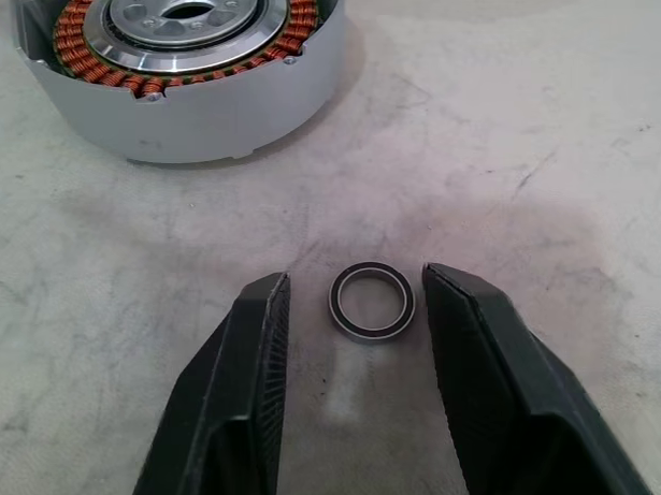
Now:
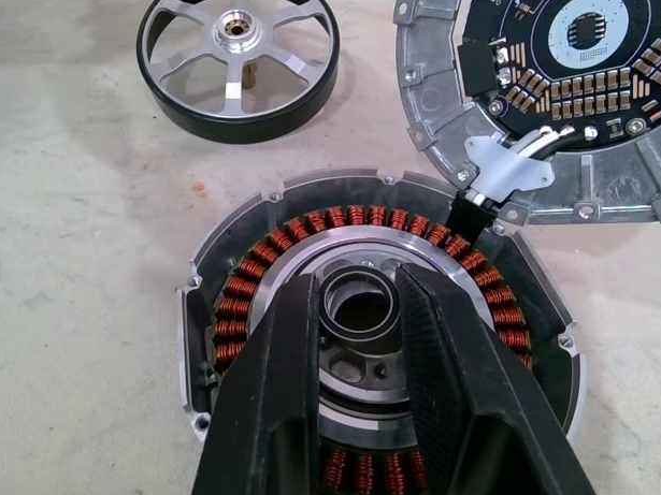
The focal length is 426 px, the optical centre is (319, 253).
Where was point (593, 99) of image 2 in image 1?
out of view
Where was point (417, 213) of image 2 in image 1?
out of view
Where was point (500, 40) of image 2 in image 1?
out of view
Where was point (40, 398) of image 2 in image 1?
out of view
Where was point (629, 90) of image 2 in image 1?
out of view
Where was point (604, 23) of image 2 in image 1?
out of view
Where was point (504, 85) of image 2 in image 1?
out of view
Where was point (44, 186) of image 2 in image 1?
out of view
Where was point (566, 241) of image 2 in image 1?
out of view
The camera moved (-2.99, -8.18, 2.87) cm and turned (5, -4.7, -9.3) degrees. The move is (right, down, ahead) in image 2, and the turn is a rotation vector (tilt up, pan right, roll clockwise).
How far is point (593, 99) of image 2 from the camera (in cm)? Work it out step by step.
In image 1: out of view, so can't triangulate
Depth by eye ≈ 9.9 cm
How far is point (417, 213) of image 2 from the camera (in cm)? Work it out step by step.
In image 1: out of view, so can't triangulate
Depth by eye ≈ 12.8 cm
